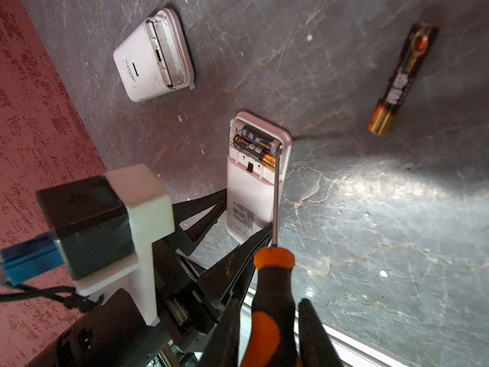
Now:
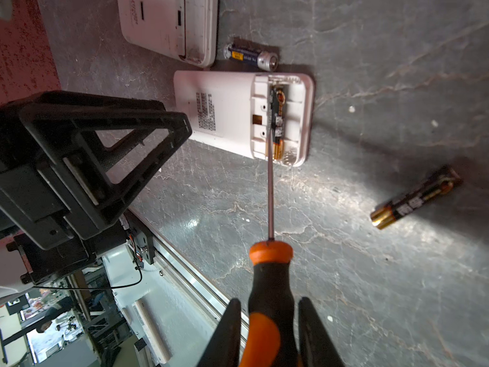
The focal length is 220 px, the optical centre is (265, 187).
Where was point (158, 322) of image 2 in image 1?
hidden
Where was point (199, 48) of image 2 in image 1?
[179, 72]
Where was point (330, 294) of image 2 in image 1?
[372, 243]
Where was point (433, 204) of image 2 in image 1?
[425, 76]
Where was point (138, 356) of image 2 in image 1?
out of view
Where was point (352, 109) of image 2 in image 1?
[309, 37]
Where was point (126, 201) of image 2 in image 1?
moved
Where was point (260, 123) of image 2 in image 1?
moved
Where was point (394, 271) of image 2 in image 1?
[422, 178]
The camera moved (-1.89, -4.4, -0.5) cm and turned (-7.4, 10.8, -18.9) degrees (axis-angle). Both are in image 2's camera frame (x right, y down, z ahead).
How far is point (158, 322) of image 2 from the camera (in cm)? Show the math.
In image 1: hidden, so can't triangulate
Depth ~ 51.2 cm
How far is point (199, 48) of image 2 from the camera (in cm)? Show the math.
In image 1: (179, 72)
Lens distortion: small, but non-square pixels can throw off triangulation
Depth ~ 16.9 cm
